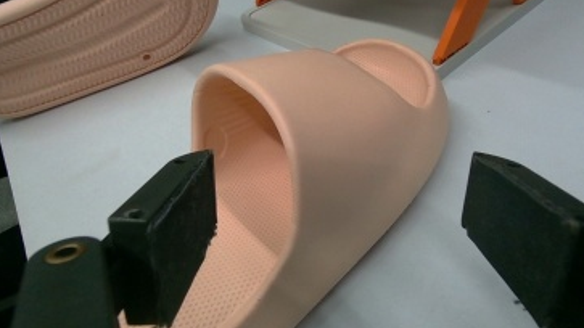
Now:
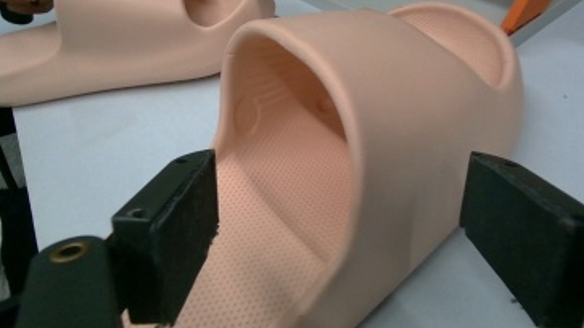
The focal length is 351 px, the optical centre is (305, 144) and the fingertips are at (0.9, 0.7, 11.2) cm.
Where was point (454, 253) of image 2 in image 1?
[397, 246]
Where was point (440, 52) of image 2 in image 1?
[368, 81]
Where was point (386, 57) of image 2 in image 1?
[320, 87]
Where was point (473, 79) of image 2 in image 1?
[397, 101]
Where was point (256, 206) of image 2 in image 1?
[226, 218]
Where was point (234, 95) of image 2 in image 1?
[203, 126]
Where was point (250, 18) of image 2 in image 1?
[213, 63]
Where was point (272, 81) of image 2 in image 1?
[236, 112]
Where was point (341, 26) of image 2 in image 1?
[285, 65]
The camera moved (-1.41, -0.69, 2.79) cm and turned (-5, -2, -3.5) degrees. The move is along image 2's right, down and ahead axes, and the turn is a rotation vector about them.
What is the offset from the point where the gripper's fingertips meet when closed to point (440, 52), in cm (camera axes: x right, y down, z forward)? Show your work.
Match in image 1: (368, 81)
Lens distortion: small
Corrected for the turn = (368, 81) rotated by (5, 2, 3.5) degrees = (387, 53)
Shift in x = 387 - 440 = -53 px
Pixels from centre = 387 - 305 = 82 px
Depth = (focal length * move right - pixels from centre * move ahead) / shift = (351 * (-1.41) - 82 * 2.79) / (-53) = (-494.91 - 228.78) / (-53) = -723.69 / (-53) = 13.7 cm
Right of the camera = (x - centre x) * depth / focal length = (440 - 305) * 13.7 / 351 = 5.3 cm
Down from the camera = (y - centre y) * depth / focal length = (52 - 144) * 13.7 / 351 = -3.6 cm
Offset = (right, down, depth) - fingertips = (5.3, -3.6, 13.7) - (0.9, 0.7, 11.2) = (4.4, -4.3, 2.5) cm
Is that point where the fingertips would close? no
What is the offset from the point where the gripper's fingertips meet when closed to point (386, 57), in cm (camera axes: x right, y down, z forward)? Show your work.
Match in image 1: (320, 87)
Lens distortion: small
Corrected for the turn = (320, 87) rotated by (5, 2, 3.5) degrees = (337, 56)
Shift in x = 337 - 386 = -49 px
Pixels from centre = 337 - 305 = 32 px
Depth = (focal length * move right - pixels from centre * move ahead) / shift = (351 * (-1.41) - 32 * 2.79) / (-49) = (-494.91 - 89.28) / (-49) = -584.19 / (-49) = 11.9 cm
Right of the camera = (x - centre x) * depth / focal length = (386 - 305) * 11.9 / 351 = 2.7 cm
Down from the camera = (y - centre y) * depth / focal length = (57 - 144) * 11.9 / 351 = -2.9 cm
Offset = (right, down, depth) - fingertips = (2.7, -2.9, 11.9) - (0.9, 0.7, 11.2) = (1.8, -3.6, 0.7) cm
Is that point where the fingertips would close? no
